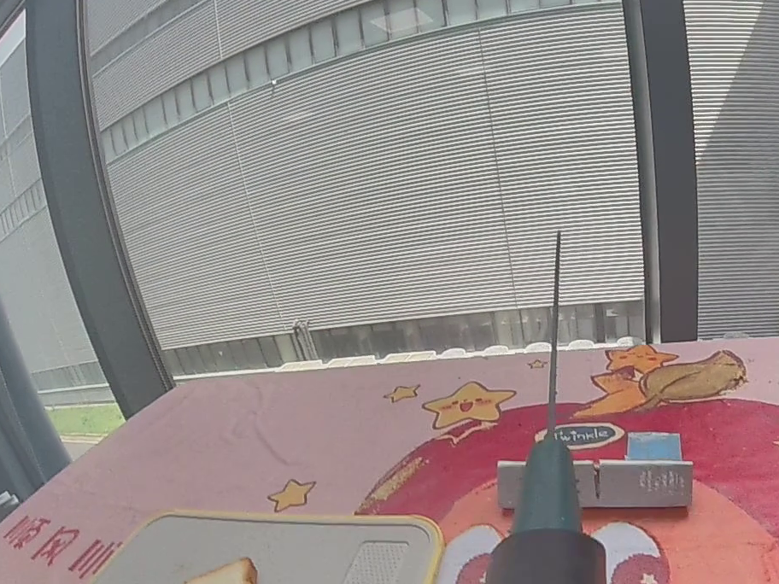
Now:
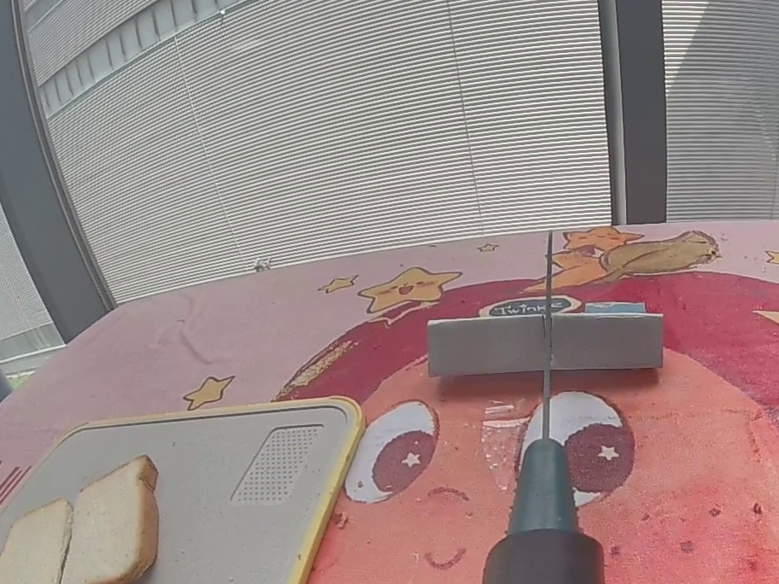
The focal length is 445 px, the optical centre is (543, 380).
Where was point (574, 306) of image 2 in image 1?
[618, 435]
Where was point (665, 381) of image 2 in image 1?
[695, 515]
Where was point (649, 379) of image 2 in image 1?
[682, 514]
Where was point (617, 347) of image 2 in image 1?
[656, 489]
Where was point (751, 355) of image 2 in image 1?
[770, 489]
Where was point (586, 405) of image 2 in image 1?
[630, 535]
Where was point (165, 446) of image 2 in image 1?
[260, 547]
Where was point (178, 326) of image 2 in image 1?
[250, 418]
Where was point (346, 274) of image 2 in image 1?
[409, 383]
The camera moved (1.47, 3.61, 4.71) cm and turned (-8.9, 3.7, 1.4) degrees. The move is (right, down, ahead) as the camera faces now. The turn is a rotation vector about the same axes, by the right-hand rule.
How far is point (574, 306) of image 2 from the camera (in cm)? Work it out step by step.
Match in image 1: (618, 435)
Lens distortion: small
Without the rotation = (618, 435) rotated by (8.9, -3.7, -1.4) degrees = (589, 364)
Disparity in y = 364 - 306 = 58 px
Pixels from centre = 364 - 380 = -16 px
Depth = (focal length * move down - pixels from centre * move ahead) / disparity = (445 * 3.61 - (-16) * 4.71) / 58 = (1606.45 - (-75.36)) / 58 = 1681.81 / 58 = 29.0 cm
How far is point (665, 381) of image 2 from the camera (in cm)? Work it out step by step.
Match in image 1: (695, 515)
Lens distortion: too large to triangulate
Estimated depth ~ 21.0 cm
